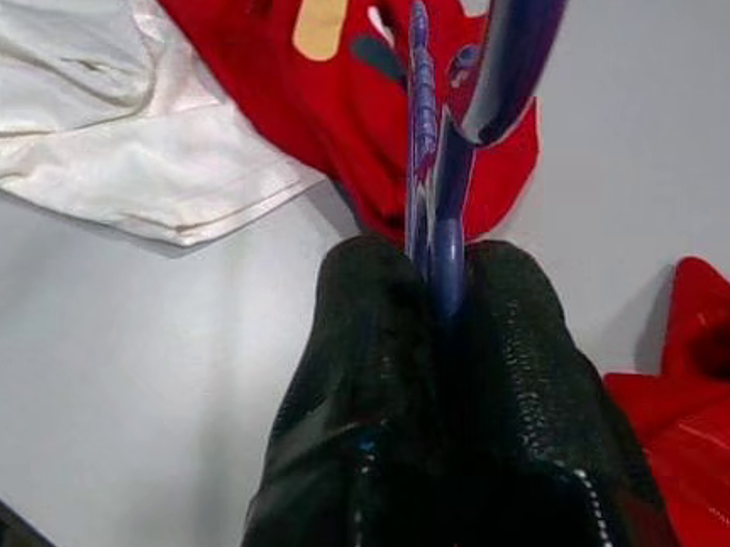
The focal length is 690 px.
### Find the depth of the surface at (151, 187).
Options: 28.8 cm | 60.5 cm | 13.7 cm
28.8 cm

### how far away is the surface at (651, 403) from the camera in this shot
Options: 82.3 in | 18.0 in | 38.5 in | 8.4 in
8.4 in

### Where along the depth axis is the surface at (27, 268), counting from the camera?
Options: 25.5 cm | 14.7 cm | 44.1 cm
25.5 cm

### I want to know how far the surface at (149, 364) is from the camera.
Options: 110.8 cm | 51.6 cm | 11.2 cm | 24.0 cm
24.0 cm

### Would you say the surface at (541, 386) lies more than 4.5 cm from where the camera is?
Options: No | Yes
Yes

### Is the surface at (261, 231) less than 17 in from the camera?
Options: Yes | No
Yes

